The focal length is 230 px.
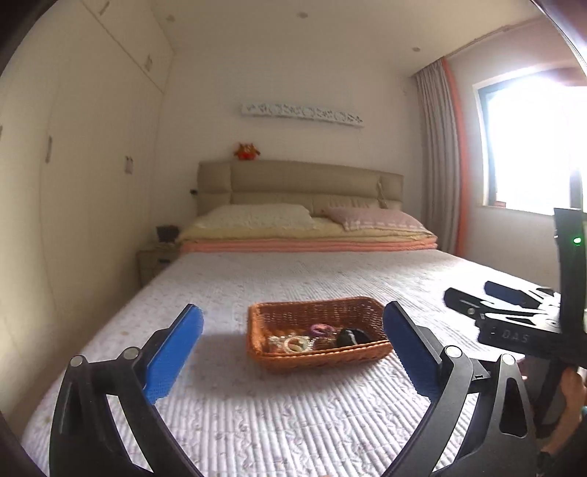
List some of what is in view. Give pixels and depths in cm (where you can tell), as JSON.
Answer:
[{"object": "jewelry", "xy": [316, 342], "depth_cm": 39.6}, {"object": "curtain", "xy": [440, 158], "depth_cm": 186.0}, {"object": "bed", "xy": [294, 404], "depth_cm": 26.4}, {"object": "headboard", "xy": [301, 182], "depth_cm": 181.0}, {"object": "window", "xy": [528, 147]}]

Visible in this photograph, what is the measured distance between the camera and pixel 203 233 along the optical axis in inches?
47.16

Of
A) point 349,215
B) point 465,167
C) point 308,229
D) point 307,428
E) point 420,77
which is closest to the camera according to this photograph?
point 307,428

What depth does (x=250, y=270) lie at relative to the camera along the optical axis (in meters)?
0.89

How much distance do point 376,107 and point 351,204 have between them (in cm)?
116.4

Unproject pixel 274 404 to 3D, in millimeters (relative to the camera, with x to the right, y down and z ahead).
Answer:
(-28, 231, 262)

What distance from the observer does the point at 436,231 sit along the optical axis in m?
2.01

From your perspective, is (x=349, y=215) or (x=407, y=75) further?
(x=407, y=75)

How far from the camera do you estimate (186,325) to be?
9.5 centimetres

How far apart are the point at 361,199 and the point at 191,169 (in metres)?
1.54

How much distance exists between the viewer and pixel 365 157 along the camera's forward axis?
2021 mm

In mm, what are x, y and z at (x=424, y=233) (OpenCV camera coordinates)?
(957, -66, 1462)

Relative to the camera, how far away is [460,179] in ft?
5.44

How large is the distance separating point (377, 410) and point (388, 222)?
135.5 cm

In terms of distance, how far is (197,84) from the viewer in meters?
1.65

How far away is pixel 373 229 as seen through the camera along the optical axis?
1379 millimetres

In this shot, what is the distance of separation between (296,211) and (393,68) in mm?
2281

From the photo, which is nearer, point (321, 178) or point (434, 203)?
point (321, 178)
